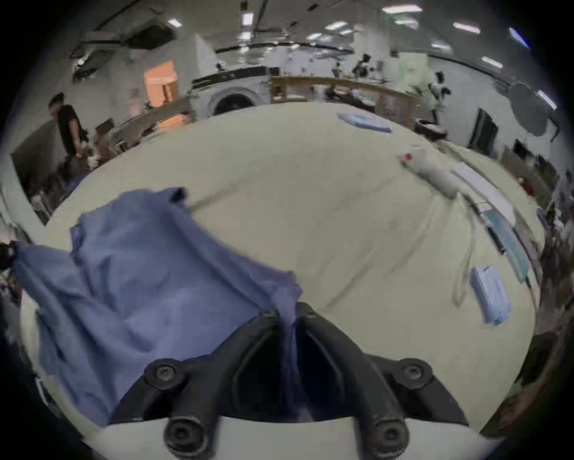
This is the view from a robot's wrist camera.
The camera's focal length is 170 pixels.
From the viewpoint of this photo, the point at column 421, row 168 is 210 millimetres away.
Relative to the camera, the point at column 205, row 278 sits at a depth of 102 millimetres.
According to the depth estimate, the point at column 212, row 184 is 205 millimetres from the camera.
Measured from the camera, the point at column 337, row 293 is 109 millimetres away.
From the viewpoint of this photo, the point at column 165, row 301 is 92 millimetres away.
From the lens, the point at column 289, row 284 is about 115 millimetres away.
